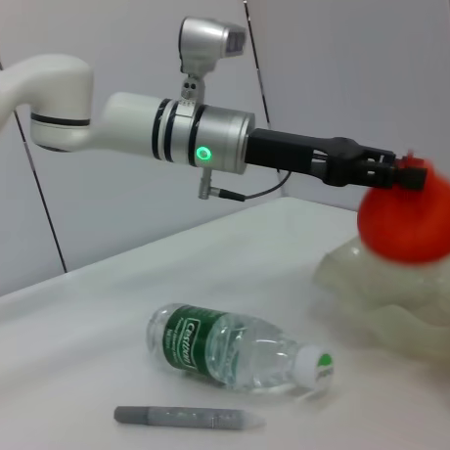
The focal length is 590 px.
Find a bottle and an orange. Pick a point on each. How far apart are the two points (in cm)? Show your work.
Bottle: pixel (237, 347), depth: about 48.4 cm
Orange: pixel (410, 216), depth: about 47.4 cm
Offset across the image: about 17.3 cm
Depth offset = 48.4 - 47.4 = 1.0 cm
Total distance = sqrt(offset across the image^2 + depth offset^2) = sqrt(17.3^2 + 1.0^2) = 17.3 cm
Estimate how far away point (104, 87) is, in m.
0.922
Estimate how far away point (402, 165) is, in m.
0.475
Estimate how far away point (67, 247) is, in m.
0.956
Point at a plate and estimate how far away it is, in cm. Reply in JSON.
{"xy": [383, 287], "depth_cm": 59.5}
